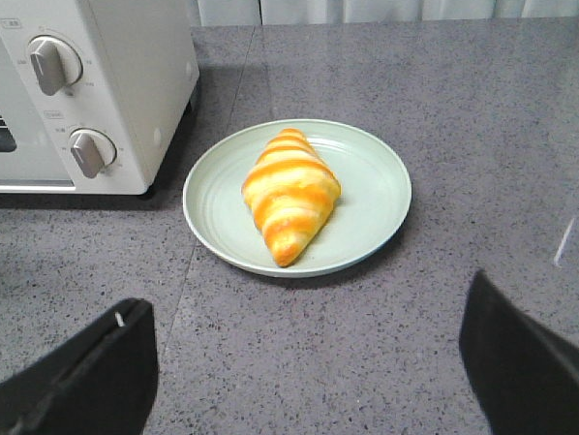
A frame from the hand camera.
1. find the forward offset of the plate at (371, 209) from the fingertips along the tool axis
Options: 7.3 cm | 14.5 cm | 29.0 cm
29.0 cm
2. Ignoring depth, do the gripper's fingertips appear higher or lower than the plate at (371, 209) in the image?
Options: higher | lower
lower
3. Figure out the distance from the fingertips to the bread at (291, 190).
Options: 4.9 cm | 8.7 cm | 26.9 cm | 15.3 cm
26.9 cm
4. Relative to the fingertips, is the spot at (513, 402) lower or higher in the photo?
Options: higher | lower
lower
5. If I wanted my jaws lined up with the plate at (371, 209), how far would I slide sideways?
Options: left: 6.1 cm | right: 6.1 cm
right: 6.1 cm
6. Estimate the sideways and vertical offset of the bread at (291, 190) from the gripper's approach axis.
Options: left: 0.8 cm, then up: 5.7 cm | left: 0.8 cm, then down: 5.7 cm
left: 0.8 cm, then down: 5.7 cm
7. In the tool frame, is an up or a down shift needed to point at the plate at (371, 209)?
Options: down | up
down
